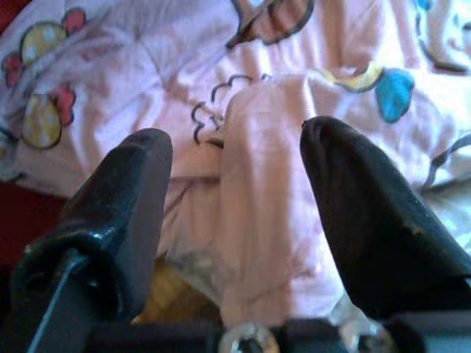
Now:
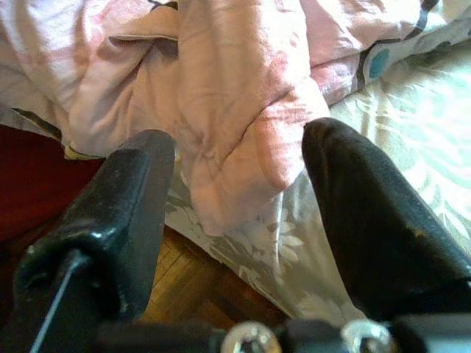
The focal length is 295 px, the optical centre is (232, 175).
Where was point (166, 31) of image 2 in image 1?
[209, 172]
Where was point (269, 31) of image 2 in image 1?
[297, 219]
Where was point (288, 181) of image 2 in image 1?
hidden
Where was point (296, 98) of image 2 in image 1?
[314, 273]
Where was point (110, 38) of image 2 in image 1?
hidden
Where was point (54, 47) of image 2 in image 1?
hidden
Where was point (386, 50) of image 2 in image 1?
hidden
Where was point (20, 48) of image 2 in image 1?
[85, 162]
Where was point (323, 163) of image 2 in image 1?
on the gripper
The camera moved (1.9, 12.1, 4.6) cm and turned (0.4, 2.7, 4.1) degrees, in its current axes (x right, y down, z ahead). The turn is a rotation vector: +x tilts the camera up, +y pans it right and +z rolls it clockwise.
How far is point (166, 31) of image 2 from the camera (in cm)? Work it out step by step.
In image 1: (209, 172)
Lens distortion: small
Without the rotation = (209, 172) rotated by (-0.4, -2.7, -4.1) degrees = (195, 176)
Disparity in y = 176 - 31 = 145 px
Pixels from centre = 176 - 175 = 1 px
Depth = (focal length * move down - pixels from centre * move ahead) / disparity = (295 * 12.1 - 1 * 4.6) / 145 = (3569.5 - 4.6) / 145 = 3564.9 / 145 = 24.6 cm
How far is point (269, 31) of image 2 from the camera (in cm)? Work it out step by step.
In image 1: (297, 219)
Lens distortion: small
Without the rotation = (297, 219) rotated by (-0.4, -2.7, -4.1) degrees = (286, 216)
Disparity in y = 216 - 31 = 185 px
Pixels from centre = 216 - 175 = 41 px
Depth = (focal length * move down - pixels from centre * move ahead) / disparity = (295 * 12.1 - 41 * 4.6) / 185 = (3569.5 - 188.6) / 185 = 3380.9 / 185 = 18.3 cm
